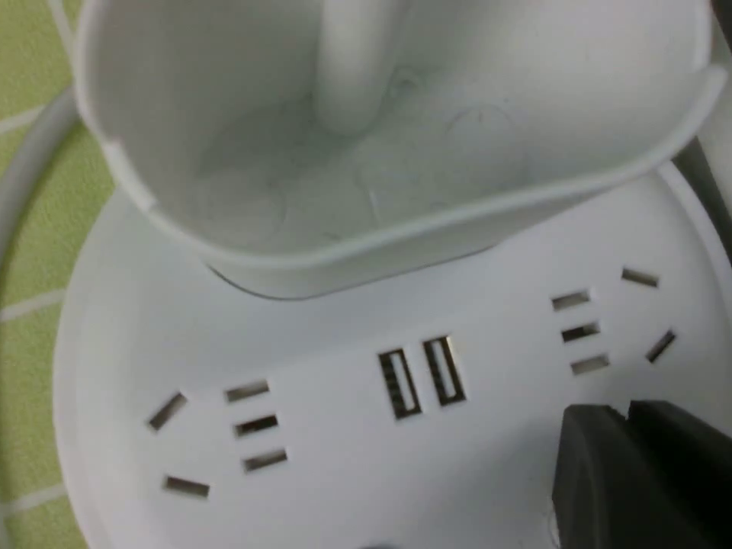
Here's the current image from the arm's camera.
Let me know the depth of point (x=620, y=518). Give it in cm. Maybe 8.7 centimetres.
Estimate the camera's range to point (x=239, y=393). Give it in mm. Maybe 121 millimetres.
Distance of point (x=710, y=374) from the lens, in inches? 5.2 inches.
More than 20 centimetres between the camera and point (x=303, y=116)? No
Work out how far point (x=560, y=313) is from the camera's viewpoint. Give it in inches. Depth: 5.1 inches.
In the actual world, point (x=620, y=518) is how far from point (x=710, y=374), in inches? Around 2.3 inches, point to point.
